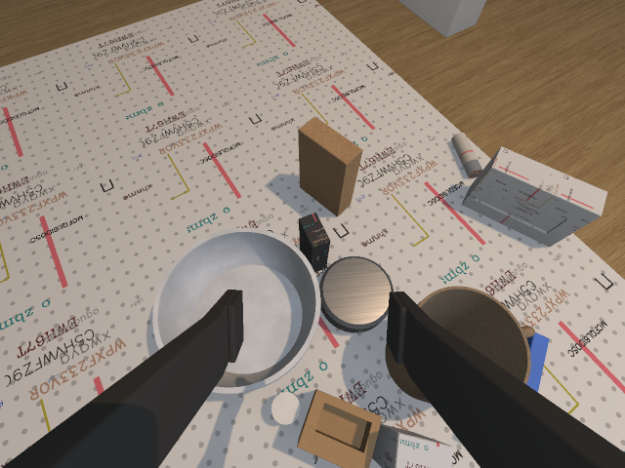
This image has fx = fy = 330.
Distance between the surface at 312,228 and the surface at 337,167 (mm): 75
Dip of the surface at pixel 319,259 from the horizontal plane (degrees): 90
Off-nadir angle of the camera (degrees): 26
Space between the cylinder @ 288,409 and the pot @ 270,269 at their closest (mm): 14
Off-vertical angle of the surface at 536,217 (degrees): 0
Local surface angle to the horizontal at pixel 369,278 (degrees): 0
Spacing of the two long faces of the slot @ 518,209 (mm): 38
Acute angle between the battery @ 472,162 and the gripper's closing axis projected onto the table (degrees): 80
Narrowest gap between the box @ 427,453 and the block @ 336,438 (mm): 6
